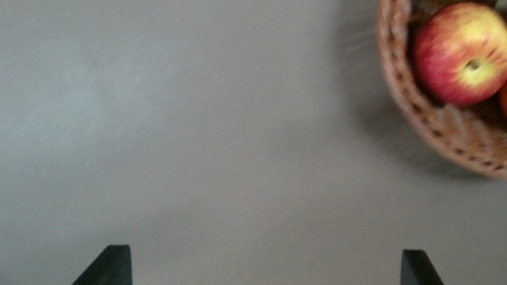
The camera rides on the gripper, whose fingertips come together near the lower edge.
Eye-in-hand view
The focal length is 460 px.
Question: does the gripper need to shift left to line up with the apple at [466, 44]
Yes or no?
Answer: no

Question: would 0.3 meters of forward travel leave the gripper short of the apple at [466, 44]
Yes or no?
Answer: no

